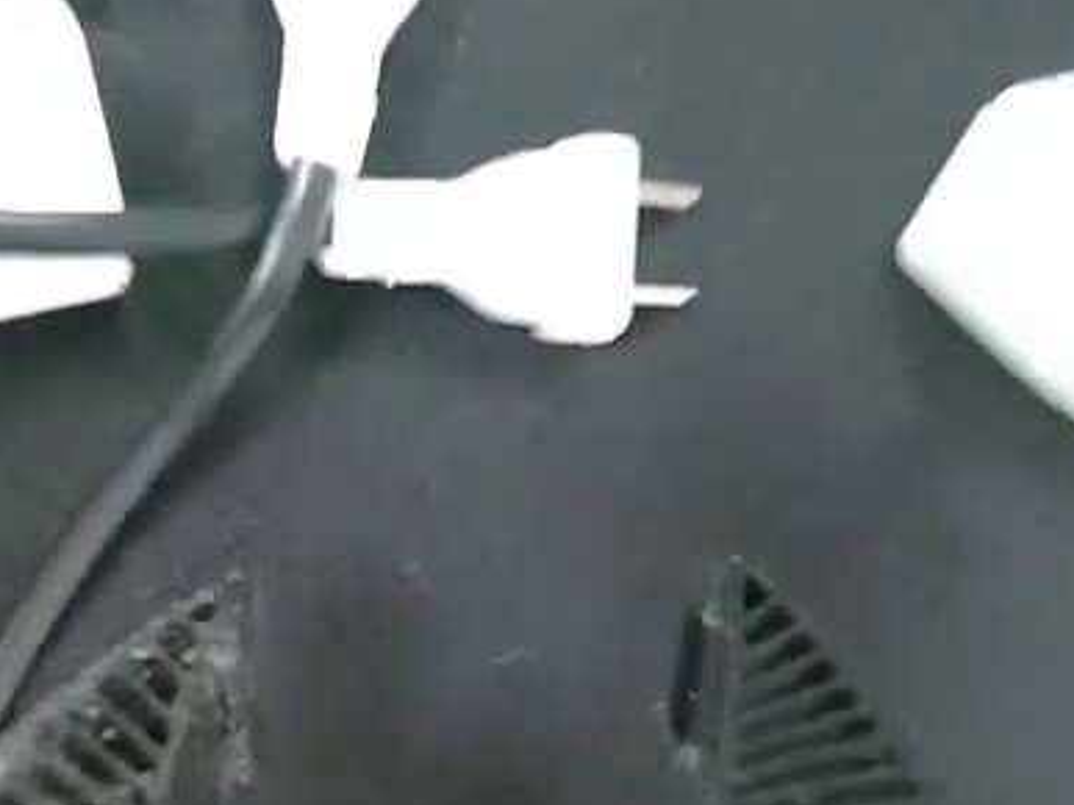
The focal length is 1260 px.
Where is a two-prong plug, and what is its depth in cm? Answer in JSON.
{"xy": [514, 245], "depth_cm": 14.6}
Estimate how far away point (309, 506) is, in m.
0.155
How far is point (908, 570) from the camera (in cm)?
17.9
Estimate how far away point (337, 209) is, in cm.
13.8
